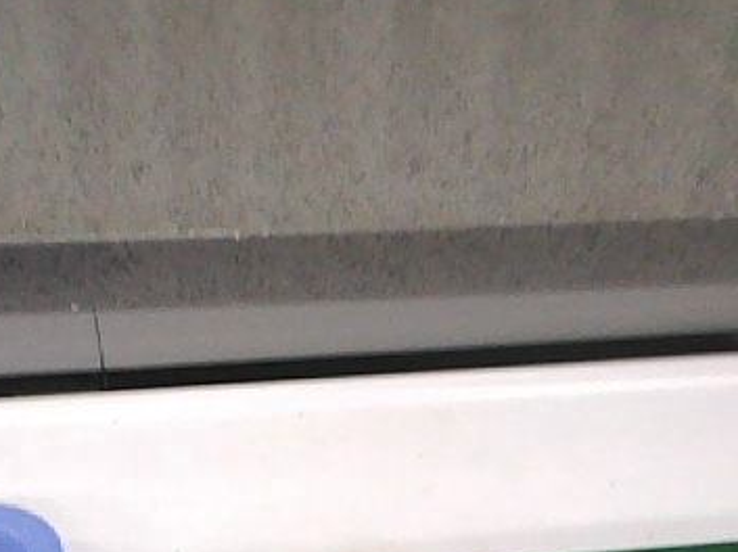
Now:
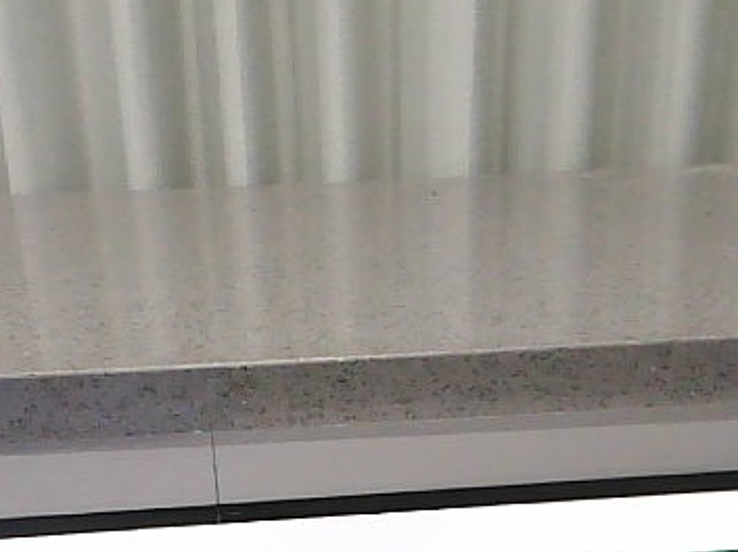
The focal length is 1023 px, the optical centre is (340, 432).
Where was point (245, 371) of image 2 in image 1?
[127, 246]
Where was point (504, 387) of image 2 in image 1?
[417, 264]
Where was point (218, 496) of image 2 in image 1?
[103, 359]
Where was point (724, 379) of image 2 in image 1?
[650, 258]
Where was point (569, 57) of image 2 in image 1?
out of view
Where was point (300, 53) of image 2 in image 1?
out of view
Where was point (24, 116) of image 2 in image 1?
out of view
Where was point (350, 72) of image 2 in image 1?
out of view
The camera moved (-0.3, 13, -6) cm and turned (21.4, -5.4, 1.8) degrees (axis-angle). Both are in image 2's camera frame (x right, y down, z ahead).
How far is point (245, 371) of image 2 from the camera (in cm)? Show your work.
Match in image 1: (127, 246)
Lens distortion: small
Without the rotation = (127, 246) rotated by (-21.4, 5.4, -1.8) degrees = (227, 638)
Shift in y = 638 − 371 = 267 px
Pixels from centre = 638 − 432 = 206 px
Depth = (focal length × move down − pixels from centre × move ahead) / shift = (1023 × 13 − 206 × (-6)) / 267 = (13299 − (-1236)) / 267 = 14535 / 267 = 54.4 cm
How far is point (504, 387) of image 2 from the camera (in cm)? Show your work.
Match in image 1: (417, 264)
Lens distortion: small
Without the rotation = (417, 264) rotated by (-21.4, 5.4, -1.8) degrees = (518, 647)
Shift in y = 647 − 387 = 260 px
Pixels from centre = 647 − 432 = 215 px
Depth = (focal length × move down − pixels from centre × move ahead) / shift = (1023 × 13 − 215 × (-6)) / 260 = (13299 − (-1290)) / 260 = 14589 / 260 = 56.1 cm
